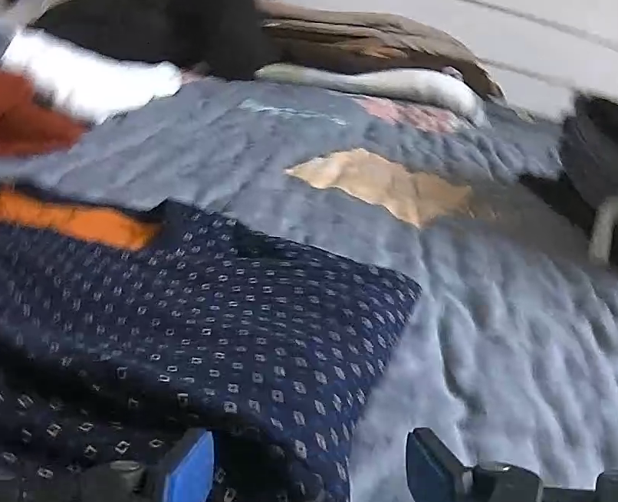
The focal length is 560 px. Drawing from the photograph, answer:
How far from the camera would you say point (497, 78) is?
1459mm

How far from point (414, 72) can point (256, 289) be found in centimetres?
107.0

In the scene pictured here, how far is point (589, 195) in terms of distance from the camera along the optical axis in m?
0.586

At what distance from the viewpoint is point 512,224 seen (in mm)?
567

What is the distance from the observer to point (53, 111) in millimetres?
624

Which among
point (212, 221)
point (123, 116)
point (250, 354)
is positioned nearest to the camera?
point (250, 354)

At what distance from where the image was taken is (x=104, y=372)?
21.2cm

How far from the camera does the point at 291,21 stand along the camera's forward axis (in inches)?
47.49

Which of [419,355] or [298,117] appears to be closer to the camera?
[419,355]

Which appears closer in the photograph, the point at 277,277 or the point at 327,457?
the point at 327,457

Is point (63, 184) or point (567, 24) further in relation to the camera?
point (567, 24)

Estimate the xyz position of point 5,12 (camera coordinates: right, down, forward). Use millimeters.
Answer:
(-1020, -834, 1627)

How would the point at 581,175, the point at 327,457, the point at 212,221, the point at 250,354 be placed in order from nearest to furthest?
the point at 327,457 < the point at 250,354 < the point at 212,221 < the point at 581,175

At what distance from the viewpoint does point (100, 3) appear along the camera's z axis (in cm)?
123.1

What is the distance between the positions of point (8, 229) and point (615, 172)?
1.768ft

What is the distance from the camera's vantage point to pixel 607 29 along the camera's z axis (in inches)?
54.60

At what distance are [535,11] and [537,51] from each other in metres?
0.118

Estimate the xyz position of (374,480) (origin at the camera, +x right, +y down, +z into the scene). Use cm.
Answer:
(2.7, 9.4, 22.2)

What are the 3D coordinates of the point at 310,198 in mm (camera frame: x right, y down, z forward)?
(2, -51, 553)

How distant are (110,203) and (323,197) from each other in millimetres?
217

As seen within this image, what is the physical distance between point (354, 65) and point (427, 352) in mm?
1022

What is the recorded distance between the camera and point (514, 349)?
336 millimetres

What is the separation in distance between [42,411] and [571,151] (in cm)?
63.0
